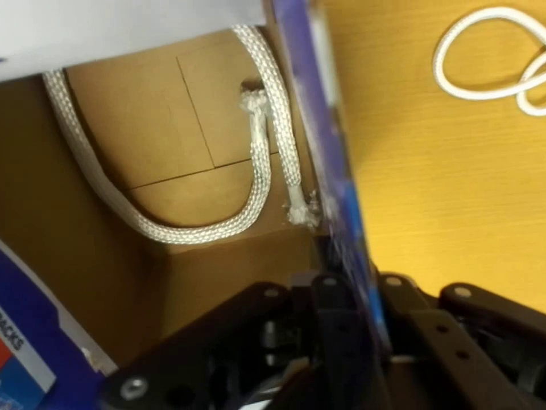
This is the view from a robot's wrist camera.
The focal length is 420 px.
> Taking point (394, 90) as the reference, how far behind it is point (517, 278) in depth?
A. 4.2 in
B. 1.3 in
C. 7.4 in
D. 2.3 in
A.
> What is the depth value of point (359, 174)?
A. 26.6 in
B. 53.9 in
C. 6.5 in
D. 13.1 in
D.
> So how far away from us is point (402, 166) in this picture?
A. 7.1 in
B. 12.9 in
B.
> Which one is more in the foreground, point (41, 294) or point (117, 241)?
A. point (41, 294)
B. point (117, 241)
A.
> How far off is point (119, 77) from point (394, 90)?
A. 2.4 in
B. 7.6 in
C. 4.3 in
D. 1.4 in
B.
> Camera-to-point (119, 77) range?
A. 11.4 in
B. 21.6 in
A.
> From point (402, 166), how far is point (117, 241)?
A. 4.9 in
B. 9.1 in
B.
